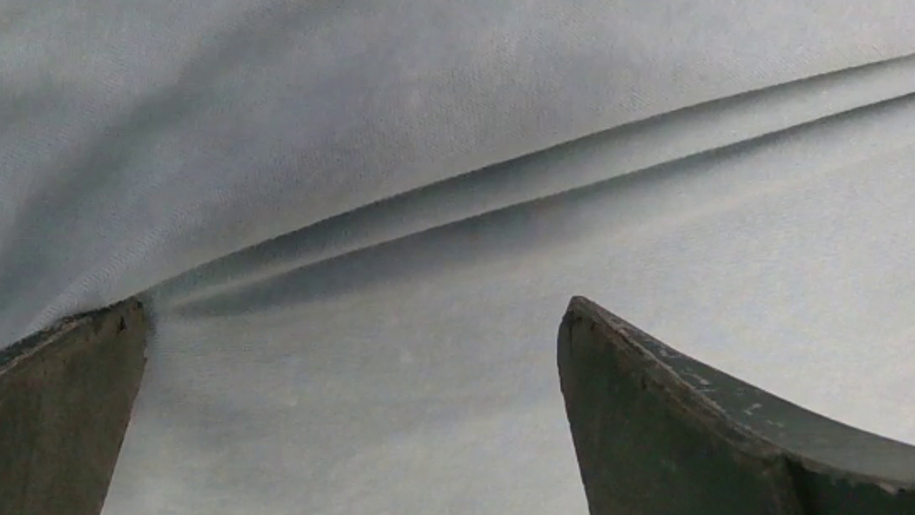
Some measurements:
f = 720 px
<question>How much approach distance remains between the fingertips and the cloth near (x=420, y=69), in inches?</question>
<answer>Something like 1.4 in.</answer>
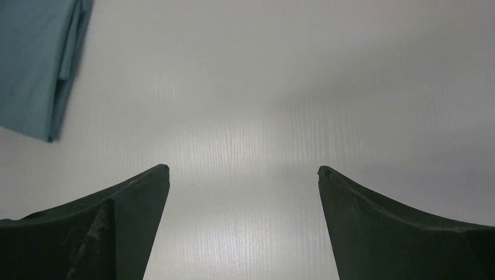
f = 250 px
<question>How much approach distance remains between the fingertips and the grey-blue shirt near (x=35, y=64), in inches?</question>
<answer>Something like 9.7 in.</answer>
